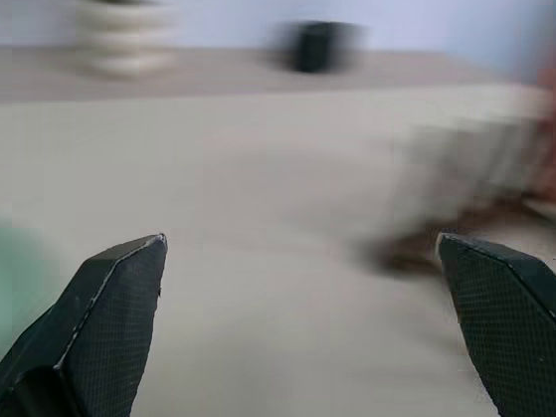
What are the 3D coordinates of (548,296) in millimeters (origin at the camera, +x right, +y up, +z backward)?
(46, -15, -68)

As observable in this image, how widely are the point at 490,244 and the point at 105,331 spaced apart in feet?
0.27

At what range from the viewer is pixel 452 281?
9.8cm

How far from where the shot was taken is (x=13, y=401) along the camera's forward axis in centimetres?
5.2

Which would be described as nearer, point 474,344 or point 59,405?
point 59,405

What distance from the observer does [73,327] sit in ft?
0.20

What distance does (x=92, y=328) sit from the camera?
0.205 feet

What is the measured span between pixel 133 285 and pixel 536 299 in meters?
0.07

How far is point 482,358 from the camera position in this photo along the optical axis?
8.4 cm

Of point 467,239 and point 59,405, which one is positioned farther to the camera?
point 467,239

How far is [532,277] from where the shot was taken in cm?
7.3

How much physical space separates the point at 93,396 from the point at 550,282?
81mm

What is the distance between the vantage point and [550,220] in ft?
1.10

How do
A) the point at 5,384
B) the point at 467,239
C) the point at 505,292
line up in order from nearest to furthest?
the point at 5,384 < the point at 505,292 < the point at 467,239

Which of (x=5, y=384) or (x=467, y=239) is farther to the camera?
(x=467, y=239)

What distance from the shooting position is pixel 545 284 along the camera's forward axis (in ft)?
0.23

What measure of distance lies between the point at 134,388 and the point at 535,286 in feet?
0.26

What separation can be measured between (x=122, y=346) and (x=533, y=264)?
0.260ft

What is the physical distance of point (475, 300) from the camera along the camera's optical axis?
87 mm

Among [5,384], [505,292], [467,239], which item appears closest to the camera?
[5,384]

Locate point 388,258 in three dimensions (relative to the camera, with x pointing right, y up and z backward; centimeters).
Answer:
(7.1, -3.2, -25.7)

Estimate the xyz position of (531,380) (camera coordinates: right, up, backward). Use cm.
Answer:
(4.3, -3.0, -6.8)

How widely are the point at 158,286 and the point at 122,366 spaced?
2.6 centimetres
